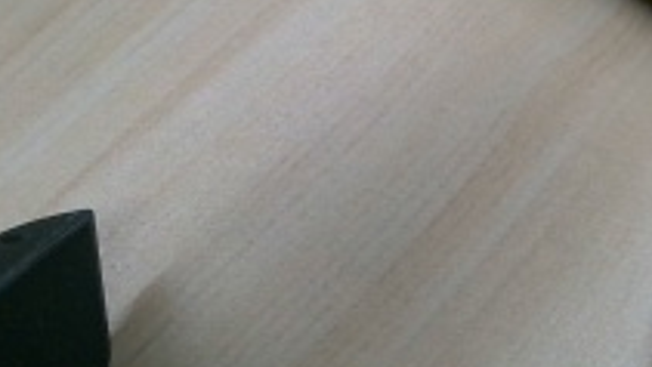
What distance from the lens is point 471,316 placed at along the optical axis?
0.10m

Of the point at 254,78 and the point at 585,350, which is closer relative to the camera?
the point at 585,350

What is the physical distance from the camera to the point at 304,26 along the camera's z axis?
122mm

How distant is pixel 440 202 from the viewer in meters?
0.11

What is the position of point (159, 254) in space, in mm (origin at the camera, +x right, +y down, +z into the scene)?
(-26, 11, 106)

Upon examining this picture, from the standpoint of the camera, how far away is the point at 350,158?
4.37 inches

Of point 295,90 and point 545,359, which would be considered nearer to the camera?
point 545,359

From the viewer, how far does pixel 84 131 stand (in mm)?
116

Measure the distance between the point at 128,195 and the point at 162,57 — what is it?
1.05 inches

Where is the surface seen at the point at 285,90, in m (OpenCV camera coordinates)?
(-0.007, -0.016, 0.117)

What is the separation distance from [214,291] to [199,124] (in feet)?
0.10

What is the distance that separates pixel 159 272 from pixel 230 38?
44mm

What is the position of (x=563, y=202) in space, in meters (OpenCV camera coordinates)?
(0.038, 0.003, 0.106)

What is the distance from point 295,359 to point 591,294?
0.05 m

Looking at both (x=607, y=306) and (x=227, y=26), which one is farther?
(x=227, y=26)

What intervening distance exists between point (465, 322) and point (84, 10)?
88 mm

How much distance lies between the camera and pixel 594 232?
10.3cm

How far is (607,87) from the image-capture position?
0.11 metres

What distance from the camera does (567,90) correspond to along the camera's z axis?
0.11m

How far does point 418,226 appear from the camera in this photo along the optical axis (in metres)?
0.11
